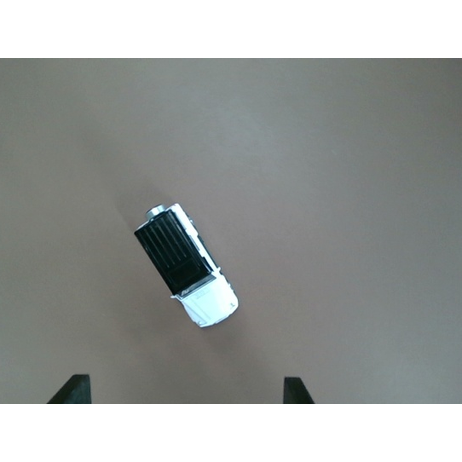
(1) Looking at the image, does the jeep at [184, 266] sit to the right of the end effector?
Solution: no
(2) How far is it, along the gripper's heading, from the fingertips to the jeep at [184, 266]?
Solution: 0.148 m
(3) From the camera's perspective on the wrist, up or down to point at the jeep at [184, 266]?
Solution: up
